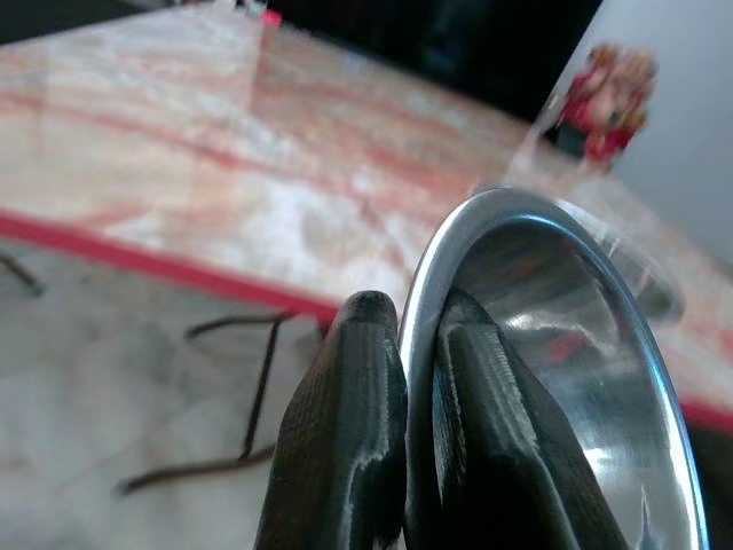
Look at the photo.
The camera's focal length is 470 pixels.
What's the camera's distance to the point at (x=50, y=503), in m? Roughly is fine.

roughly 0.81 m

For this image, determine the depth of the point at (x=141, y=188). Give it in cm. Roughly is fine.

roughly 28 cm

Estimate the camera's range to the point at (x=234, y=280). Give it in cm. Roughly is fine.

roughly 25 cm

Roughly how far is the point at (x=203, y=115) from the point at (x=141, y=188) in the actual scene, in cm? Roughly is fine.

roughly 15 cm

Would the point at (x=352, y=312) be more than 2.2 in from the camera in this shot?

yes

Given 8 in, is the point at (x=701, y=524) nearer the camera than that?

yes

